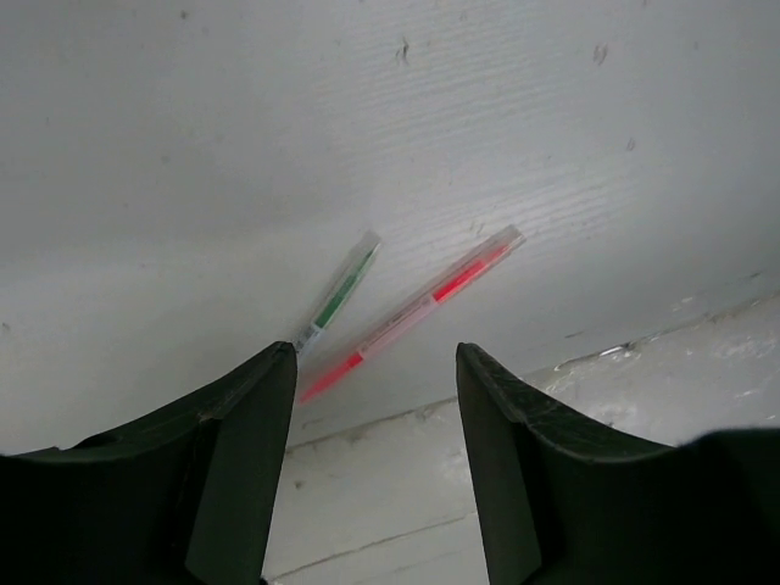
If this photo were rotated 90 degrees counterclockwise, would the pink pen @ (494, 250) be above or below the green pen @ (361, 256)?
above
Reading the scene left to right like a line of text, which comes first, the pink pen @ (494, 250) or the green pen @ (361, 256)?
the green pen
